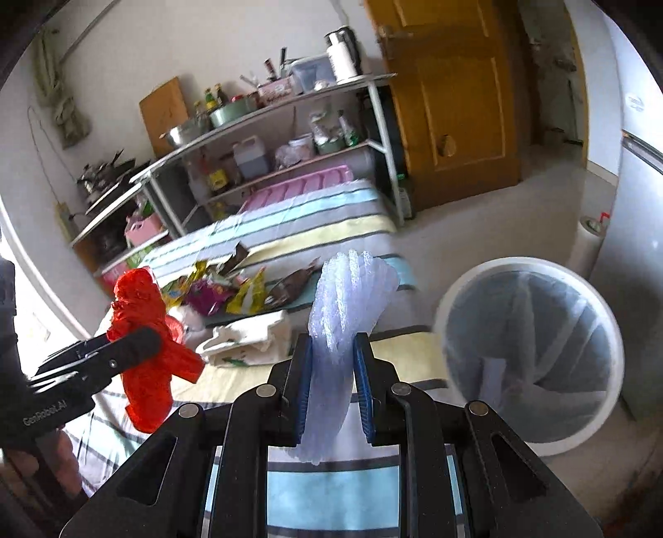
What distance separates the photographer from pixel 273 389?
0.250 ft

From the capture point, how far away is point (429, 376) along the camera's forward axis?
0.166 m

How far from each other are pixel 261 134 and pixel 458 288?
130.9cm

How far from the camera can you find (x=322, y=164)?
1.248 metres

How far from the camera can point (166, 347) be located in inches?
5.31

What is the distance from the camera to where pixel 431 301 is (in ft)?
2.743

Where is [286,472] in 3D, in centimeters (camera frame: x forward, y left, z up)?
(13.7, 3.0, -13.4)

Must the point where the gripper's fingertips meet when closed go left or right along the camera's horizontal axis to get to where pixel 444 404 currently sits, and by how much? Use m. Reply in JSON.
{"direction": "right", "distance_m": 0.037}

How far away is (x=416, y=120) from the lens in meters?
0.966

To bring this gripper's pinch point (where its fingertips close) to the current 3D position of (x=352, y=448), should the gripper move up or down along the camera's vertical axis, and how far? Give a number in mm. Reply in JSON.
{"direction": "down", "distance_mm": 76}

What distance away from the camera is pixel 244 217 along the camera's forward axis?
490 millimetres

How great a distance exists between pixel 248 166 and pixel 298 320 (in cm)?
116.8

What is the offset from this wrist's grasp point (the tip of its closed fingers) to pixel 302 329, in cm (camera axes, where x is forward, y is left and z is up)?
(10.5, 2.7, -1.0)

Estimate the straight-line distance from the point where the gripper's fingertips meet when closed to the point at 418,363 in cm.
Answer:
8.5

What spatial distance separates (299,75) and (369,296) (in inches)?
47.13

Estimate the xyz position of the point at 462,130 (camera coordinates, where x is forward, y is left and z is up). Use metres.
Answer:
(1.001, -0.665, 0.743)

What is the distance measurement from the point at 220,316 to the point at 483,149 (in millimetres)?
1441

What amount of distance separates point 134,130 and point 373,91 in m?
1.344

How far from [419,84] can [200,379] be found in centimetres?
127.6

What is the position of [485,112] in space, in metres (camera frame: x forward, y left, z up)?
(0.933, -0.805, 0.865)

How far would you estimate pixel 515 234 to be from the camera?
36.71 inches

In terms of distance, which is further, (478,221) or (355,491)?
(478,221)

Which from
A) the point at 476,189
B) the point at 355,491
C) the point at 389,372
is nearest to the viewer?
the point at 389,372

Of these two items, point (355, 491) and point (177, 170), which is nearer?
point (355, 491)

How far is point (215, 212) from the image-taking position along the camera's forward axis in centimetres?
132.4

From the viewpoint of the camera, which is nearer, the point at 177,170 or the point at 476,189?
the point at 177,170

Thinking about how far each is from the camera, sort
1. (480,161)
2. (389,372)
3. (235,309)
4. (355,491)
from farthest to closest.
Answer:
(480,161) → (235,309) → (355,491) → (389,372)
